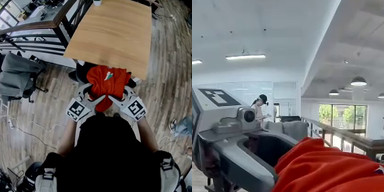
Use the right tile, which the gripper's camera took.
From the look of it, the spot at pixel 334,108 is 6.09 m from the camera.
The spot at pixel 333,113 appears at a camera distance of 6.09 m.
The estimated depth of the spot at pixel 258,131 from the camera is 0.22 m.
Relative to the camera, the spot at pixel 334,7 sits at a depth of 1.38 m.
The z-distance from the camera to the spot at pixel 356,91 is 5.97 m.
Comparing the spot at pixel 358,141 with the spot at pixel 294,98, the object at greater depth is the spot at pixel 294,98.
